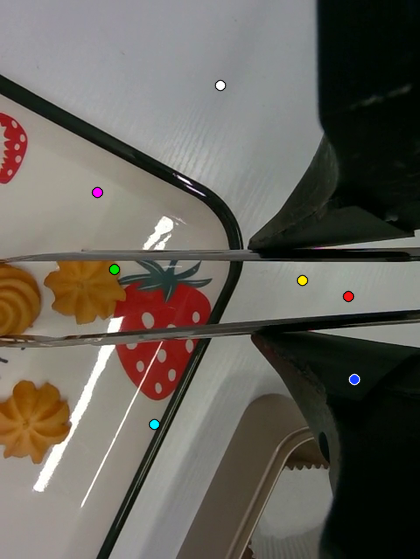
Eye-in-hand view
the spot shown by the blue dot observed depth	7.3 cm
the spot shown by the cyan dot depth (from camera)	20.8 cm
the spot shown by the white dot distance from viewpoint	22.2 cm
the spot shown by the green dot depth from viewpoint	20.7 cm
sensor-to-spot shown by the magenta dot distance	20.4 cm
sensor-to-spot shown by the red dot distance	24.3 cm
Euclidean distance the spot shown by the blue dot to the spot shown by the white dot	21.1 cm
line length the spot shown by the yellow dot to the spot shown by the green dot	12.3 cm
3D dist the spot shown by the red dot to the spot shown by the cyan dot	15.5 cm
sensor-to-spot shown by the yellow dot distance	23.6 cm
